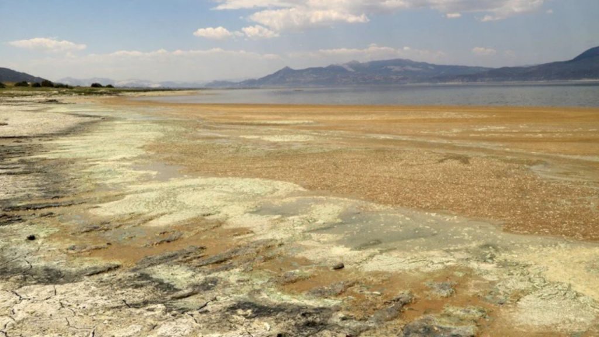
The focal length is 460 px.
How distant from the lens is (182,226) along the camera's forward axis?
9.78 metres

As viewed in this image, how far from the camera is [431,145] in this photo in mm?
21031

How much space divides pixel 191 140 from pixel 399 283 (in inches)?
761

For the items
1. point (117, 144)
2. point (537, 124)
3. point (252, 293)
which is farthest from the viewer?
point (537, 124)

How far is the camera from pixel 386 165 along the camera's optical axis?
53.4 feet

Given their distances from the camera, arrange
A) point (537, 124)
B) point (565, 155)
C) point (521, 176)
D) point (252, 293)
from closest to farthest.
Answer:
point (252, 293)
point (521, 176)
point (565, 155)
point (537, 124)

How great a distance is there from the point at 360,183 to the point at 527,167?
6412 millimetres

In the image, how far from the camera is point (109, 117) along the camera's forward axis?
39.5 meters

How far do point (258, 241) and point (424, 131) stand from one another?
2008 cm

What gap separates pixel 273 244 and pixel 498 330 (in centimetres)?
426

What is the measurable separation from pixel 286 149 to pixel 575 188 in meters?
11.6

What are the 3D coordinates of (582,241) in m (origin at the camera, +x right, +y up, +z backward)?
(5.22, -1.35, -8.41)

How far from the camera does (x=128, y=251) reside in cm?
832

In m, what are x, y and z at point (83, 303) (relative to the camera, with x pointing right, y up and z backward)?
(-2.85, -1.79, -6.03)

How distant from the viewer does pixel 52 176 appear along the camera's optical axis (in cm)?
1482

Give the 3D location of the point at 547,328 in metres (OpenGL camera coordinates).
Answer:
(2.92, -1.88, -5.37)

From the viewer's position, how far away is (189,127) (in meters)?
31.2

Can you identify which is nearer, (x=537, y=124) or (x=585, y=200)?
(x=585, y=200)

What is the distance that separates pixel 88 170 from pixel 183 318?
1197 centimetres

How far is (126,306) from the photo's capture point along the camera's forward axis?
5941mm

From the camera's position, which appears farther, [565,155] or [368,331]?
[565,155]

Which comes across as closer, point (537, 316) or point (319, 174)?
point (537, 316)

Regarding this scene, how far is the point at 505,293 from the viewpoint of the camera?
6305 mm
